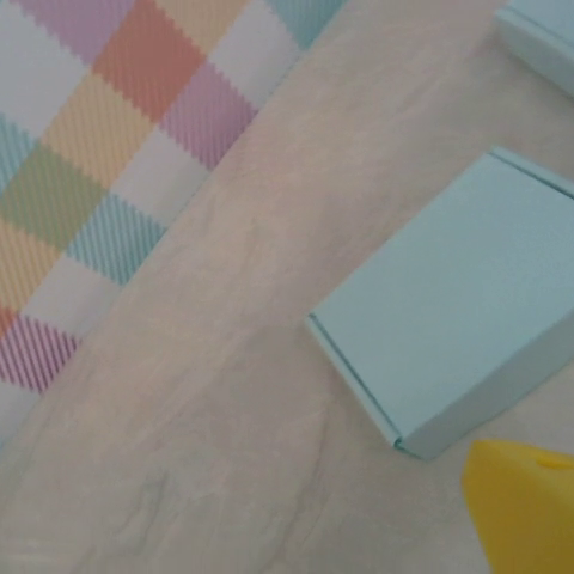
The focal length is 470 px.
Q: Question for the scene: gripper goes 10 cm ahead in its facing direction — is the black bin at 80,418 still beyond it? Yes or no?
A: not in view
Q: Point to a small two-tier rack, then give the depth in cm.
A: not in this picture
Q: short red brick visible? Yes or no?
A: no
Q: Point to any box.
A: 469,311
